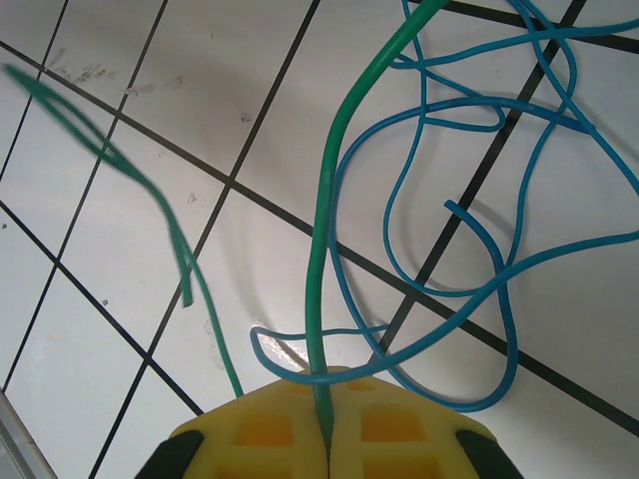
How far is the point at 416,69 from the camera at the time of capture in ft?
0.489

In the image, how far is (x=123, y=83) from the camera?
230 mm

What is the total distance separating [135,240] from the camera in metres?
0.213

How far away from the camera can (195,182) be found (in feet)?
0.644

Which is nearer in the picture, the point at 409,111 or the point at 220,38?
the point at 409,111

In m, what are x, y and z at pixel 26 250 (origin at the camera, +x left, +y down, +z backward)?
(0.196, 0.005, -0.261)

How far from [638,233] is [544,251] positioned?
0.081ft

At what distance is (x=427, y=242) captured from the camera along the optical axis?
14.1cm

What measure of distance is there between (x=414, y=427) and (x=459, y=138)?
0.343ft

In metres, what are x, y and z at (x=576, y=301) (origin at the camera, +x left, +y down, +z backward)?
(-0.079, 0.018, -0.119)

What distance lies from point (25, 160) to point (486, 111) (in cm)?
29.6

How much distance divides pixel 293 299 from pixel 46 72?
0.251 metres

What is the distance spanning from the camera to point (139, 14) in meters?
0.229

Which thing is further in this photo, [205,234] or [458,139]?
[205,234]

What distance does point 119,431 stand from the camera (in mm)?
205

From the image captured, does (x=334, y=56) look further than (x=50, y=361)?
No

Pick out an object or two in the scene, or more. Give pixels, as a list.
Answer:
- green cable (324, 230)

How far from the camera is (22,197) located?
0.885 ft
